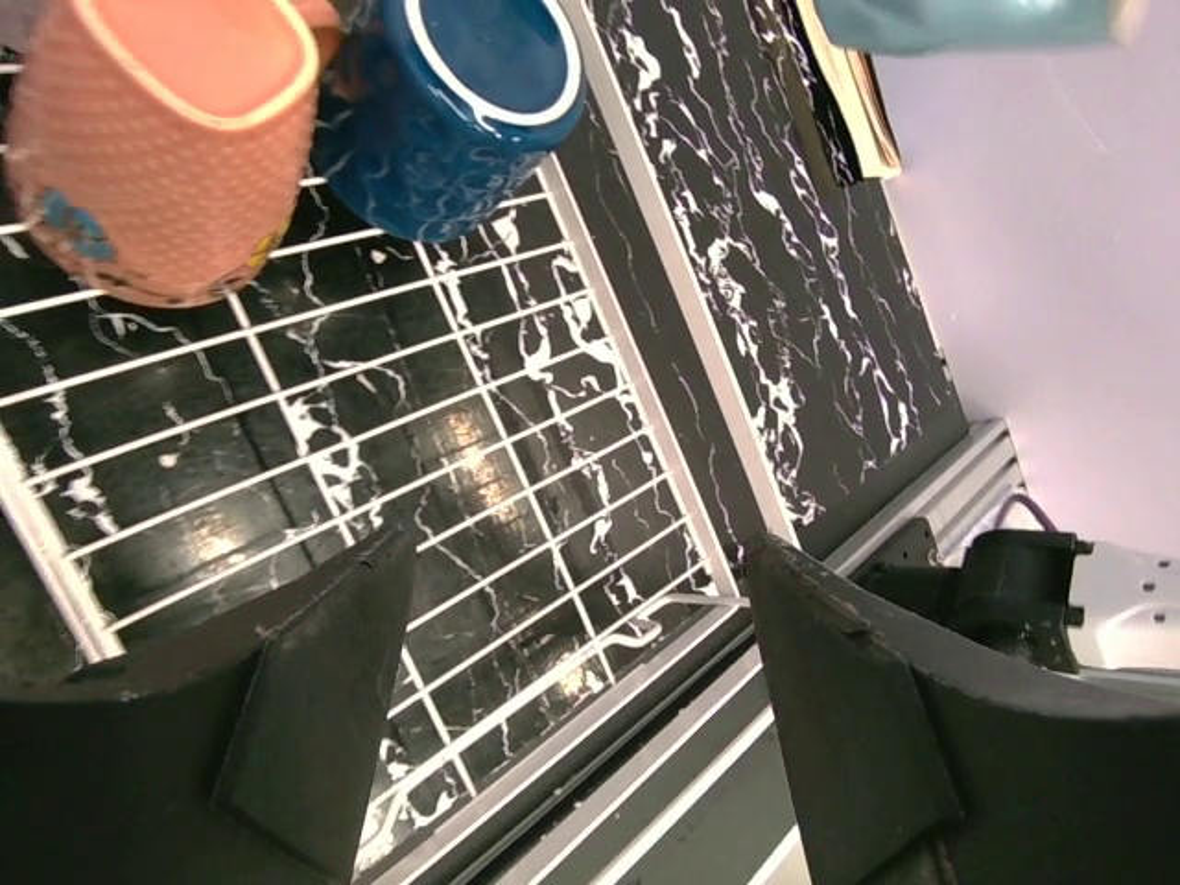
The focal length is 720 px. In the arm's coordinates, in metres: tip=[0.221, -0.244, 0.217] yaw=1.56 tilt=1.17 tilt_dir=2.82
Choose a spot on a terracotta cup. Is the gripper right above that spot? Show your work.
Terracotta cup: pixel (161, 118)
Where the gripper would land: (302, 565)
Offset right in the image ≈ -0.082 m
Offset up in the image ≈ 0.099 m
Image right, in the arm's axes = (cos(yaw), sin(yaw)) = (cos(1.56), sin(1.56)) = (0.011, 1.000)
Image up, in the arm's axes = (-sin(yaw), cos(yaw)) = (-1.000, 0.011)
Move = offset right × image right + offset up × image up = -0.082 × (0.011, 1.000) + 0.099 × (-1.000, 0.011) = (-0.100, -0.081) m
Goal = tip + move = (0.221, -0.244) + (-0.100, -0.081) = (0.121, -0.325) m
Distance to move = √((-0.100)² + (-0.081)²) = 0.129 m
Lined up (within 0.02 m)? 0.129 ≥ 0.02, so no
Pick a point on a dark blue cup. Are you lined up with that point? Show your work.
Dark blue cup: pixel (448, 96)
Where the gripper would land: (302, 565)
Offset right in the image ≈ -0.003 m
Offset up in the image ≈ 0.152 m
Image right, in the arm's axes = (cos(yaw), sin(yaw)) = (cos(1.56), sin(1.56)) = (0.011, 1.000)
Image up, in the arm's axes = (-sin(yaw), cos(yaw)) = (-1.000, 0.011)
Move = offset right × image right + offset up × image up = -0.003 × (0.011, 1.000) + 0.152 × (-1.000, 0.011) = (-0.152, -0.001) m
Goal = tip + move = (0.221, -0.244) + (-0.152, -0.001) = (0.069, -0.245) m
Distance to move = √((-0.152)² + (-0.001)²) = 0.152 m
Lined up (within 0.02 m)? 0.152 ≥ 0.02, so no
